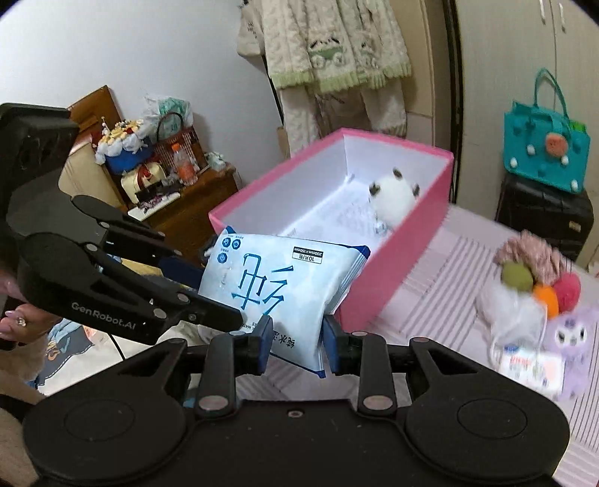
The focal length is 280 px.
<question>Find the distance between the spot at pixel (92, 166) and the camera. Answer in millimetres. No need to be exact.</question>
<answer>That's 869 mm.</answer>
<question>Identify whichever of the spot at pixel (376, 368) and the spot at pixel (219, 168) lies farther from the camera.</question>
<answer>The spot at pixel (219, 168) sits farther back.</answer>
<question>how far away is the spot at pixel (430, 288) from the camera in this shot
Answer in millimetres. No need to be exact.</question>
<answer>Roughly 315 mm from the viewpoint.</answer>
<question>Can you tell how far the spot at pixel (238, 281) is from the camera in millimetres? No need to be exact.</question>
<answer>Depth: 189 mm.</answer>
<question>Find the distance between the spot at pixel (299, 64) and the camera. Answer in millimetres. No need to be exact.</question>
<answer>It's about 687 mm away.</answer>
